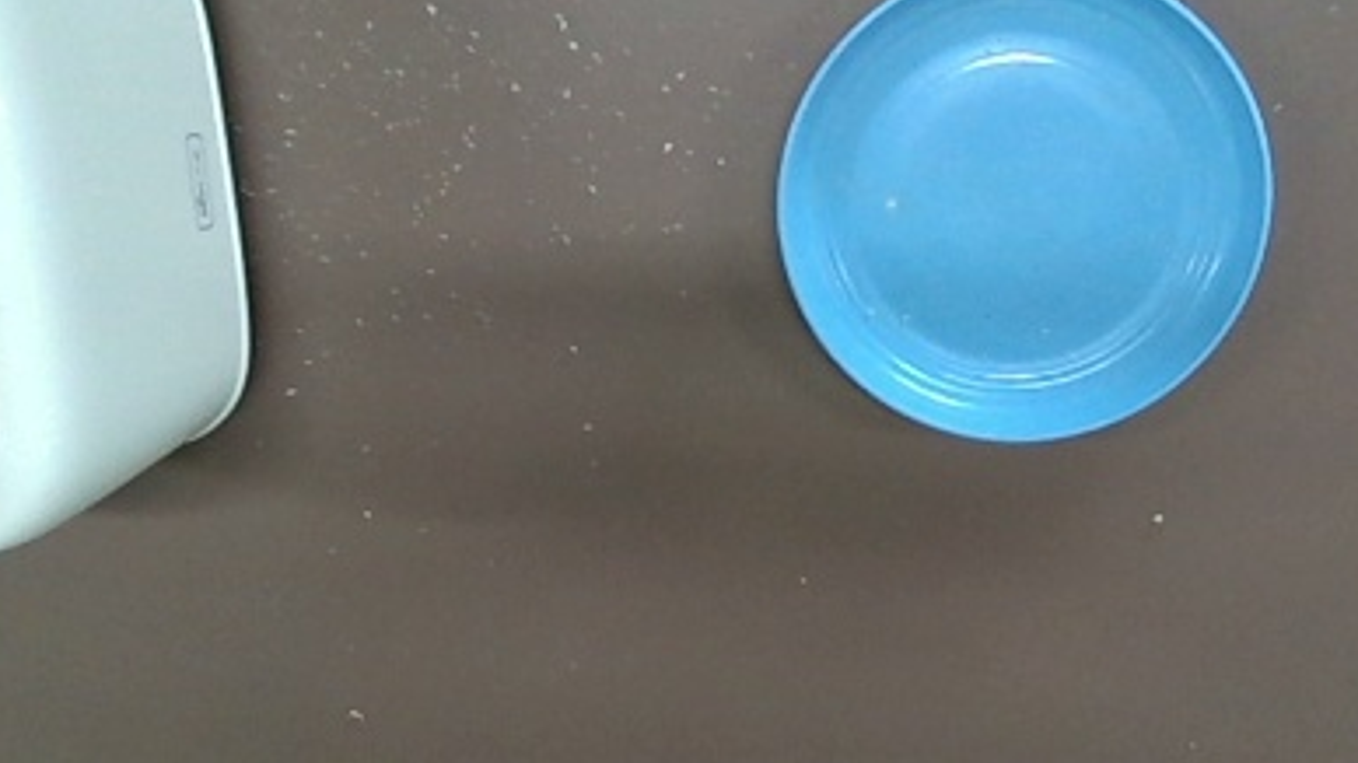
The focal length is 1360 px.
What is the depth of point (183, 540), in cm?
61.2
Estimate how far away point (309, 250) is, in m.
0.578
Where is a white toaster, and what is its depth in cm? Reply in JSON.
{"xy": [61, 236], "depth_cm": 43.2}
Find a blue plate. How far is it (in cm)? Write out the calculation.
Location: (1023, 197)
Opposite edges: (775, 199), (1275, 199)
Size in the image = 1275 − 775 = 500 px
Actual size ≈ 20.0 cm
Distance = focal length × actual size / size in the image = 1360 × 20.0 / 500 = 54.4 cm
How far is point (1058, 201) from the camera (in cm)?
56.1
